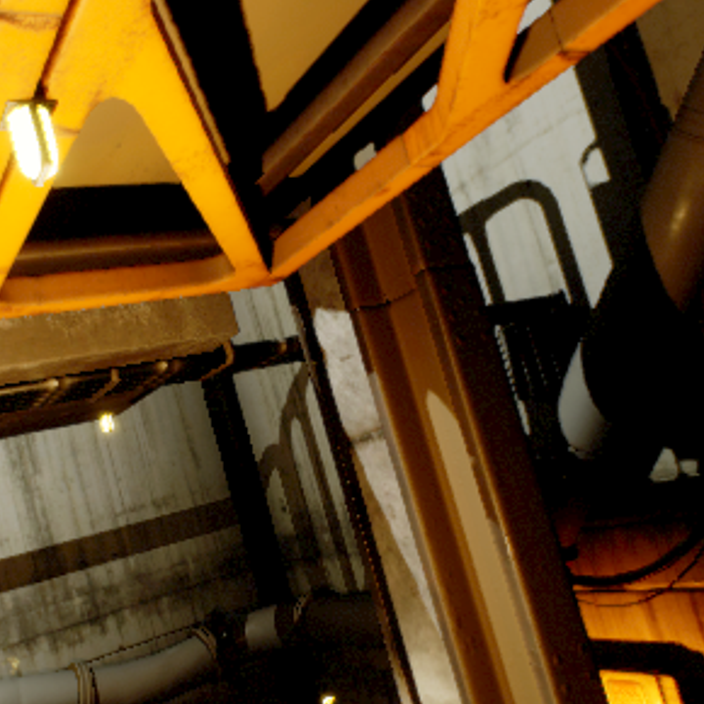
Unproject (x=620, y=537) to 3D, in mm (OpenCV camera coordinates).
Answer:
(1891, 1373, 5869)

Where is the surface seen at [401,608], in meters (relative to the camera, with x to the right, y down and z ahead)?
(0.23, 1.25, 3.74)

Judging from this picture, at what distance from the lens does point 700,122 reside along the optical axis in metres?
4.59

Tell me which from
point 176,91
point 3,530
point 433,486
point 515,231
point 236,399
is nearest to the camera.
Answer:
point 176,91

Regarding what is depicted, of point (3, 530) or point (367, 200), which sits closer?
point (367, 200)

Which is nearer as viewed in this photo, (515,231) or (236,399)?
(515,231)

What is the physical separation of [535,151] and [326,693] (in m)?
6.61

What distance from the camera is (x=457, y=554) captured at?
3.27 metres

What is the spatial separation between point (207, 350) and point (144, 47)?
2.91 metres

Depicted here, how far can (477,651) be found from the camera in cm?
318

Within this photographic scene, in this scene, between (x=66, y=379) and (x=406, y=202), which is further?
(x=66, y=379)

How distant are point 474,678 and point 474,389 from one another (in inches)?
46.8

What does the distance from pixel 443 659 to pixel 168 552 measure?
637 centimetres

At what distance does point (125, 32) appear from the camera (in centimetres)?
125

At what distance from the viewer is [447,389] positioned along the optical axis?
3.23 metres

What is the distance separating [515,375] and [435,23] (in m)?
4.48

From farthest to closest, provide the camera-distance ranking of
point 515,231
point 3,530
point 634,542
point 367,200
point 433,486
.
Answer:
point 3,530, point 515,231, point 634,542, point 433,486, point 367,200

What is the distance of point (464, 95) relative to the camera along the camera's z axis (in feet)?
6.31

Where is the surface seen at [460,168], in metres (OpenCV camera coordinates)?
(0.81, -1.43, 6.61)

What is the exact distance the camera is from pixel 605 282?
519 cm

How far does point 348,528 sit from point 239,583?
84.8 inches

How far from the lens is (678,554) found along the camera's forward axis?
549cm

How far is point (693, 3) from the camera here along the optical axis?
202 inches
